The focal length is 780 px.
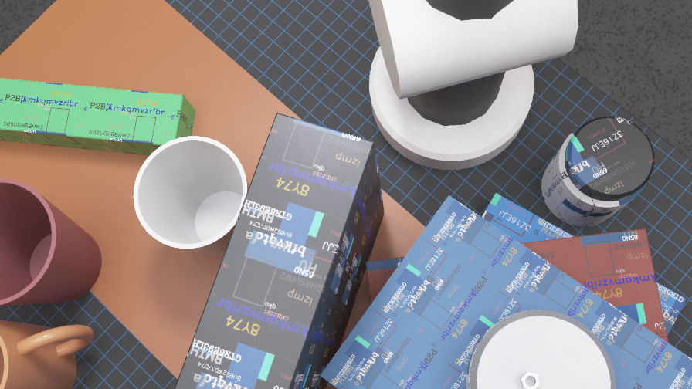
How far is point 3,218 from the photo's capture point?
578 millimetres

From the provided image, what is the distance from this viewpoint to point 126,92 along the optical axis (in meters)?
0.617

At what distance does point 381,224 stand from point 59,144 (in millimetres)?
274

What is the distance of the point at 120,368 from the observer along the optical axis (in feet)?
1.995

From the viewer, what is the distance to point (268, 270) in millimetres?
416

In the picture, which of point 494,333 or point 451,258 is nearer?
point 494,333

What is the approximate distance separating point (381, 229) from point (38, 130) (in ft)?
0.925

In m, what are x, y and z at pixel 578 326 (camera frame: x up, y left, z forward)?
(-0.078, -0.138, 0.463)

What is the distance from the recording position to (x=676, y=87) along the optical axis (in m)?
1.566

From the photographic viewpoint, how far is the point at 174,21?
2.201 feet

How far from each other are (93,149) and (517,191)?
348 millimetres

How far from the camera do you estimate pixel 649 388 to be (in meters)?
0.484

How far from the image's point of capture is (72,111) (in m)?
0.617

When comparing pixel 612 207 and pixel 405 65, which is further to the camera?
pixel 612 207

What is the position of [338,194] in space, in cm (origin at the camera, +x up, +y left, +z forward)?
(0.0, 0.4, 42.2)

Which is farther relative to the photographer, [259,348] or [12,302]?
[12,302]

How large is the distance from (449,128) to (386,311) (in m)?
0.163
